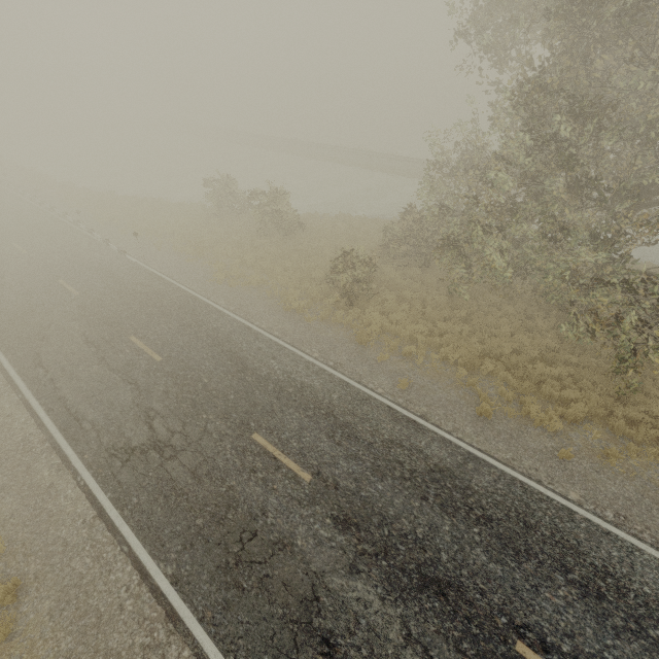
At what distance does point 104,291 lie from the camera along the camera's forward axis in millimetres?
16125

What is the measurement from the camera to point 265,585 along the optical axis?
702 centimetres

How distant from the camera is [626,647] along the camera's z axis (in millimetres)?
6238

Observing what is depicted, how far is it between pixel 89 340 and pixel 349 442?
36.9ft

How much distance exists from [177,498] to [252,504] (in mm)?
1962

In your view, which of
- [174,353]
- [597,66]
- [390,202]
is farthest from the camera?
[390,202]

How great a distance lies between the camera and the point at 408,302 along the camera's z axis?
16.2m

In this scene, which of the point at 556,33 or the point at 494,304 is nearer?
the point at 556,33

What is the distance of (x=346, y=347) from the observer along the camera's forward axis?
13344mm

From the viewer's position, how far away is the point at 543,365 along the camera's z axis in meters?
11.8

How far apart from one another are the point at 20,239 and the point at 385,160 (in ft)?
113

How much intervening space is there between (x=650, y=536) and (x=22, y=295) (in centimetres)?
2489

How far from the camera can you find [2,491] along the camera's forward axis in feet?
28.9

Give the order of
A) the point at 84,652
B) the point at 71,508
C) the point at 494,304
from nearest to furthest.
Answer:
the point at 84,652
the point at 71,508
the point at 494,304

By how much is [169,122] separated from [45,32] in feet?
67.0

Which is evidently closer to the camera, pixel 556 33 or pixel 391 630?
pixel 391 630

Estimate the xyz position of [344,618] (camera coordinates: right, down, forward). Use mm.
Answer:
(298, 5766, 6578)

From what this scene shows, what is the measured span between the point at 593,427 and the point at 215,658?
1172 centimetres

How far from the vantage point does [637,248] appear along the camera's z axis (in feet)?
70.6

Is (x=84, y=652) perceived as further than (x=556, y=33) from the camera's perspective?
No
